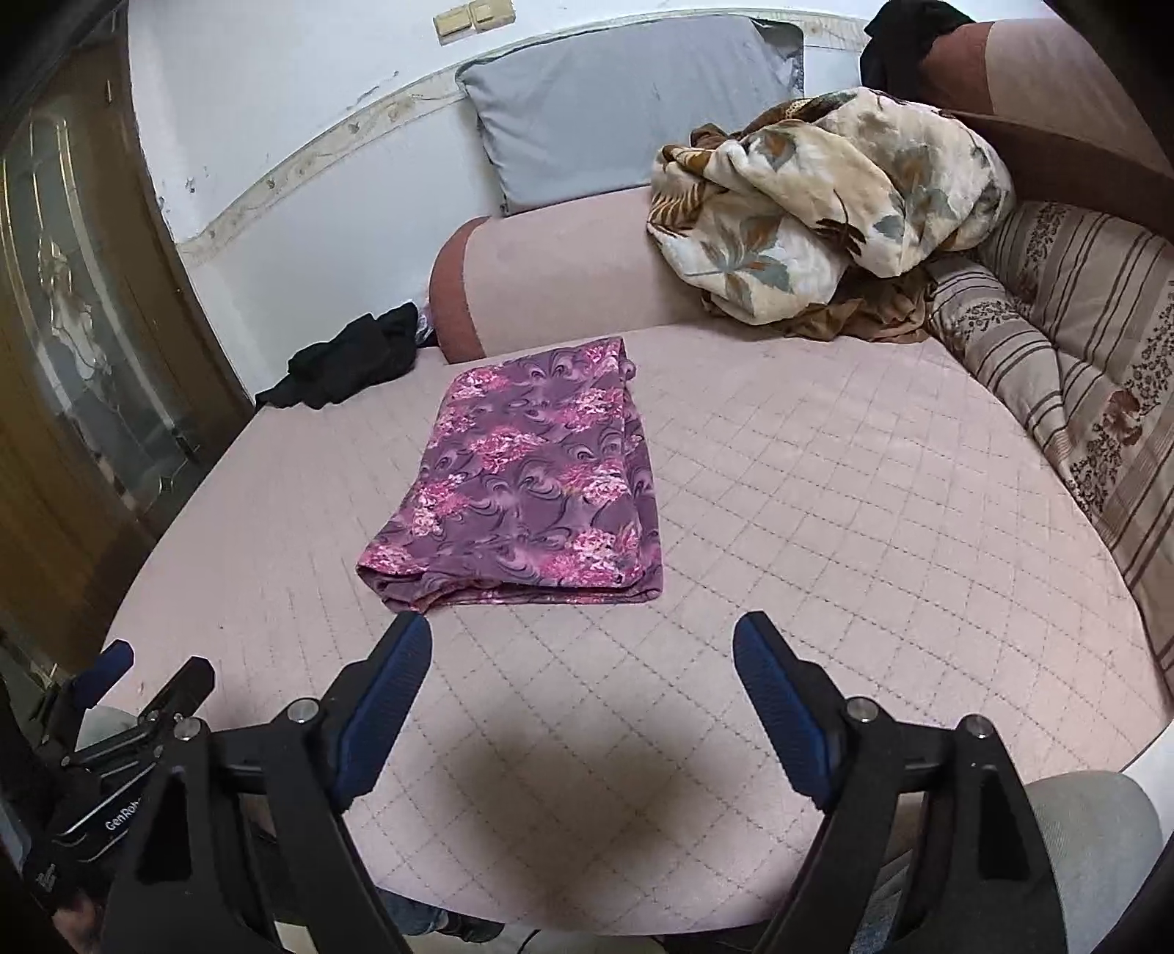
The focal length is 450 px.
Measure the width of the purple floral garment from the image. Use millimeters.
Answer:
214 millimeters
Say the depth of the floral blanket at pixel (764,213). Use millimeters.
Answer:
465 millimeters
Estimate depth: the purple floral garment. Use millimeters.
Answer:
329 millimeters
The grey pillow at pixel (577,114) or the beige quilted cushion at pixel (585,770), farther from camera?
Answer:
the grey pillow
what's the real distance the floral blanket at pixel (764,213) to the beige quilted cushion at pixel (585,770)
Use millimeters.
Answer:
615 millimeters
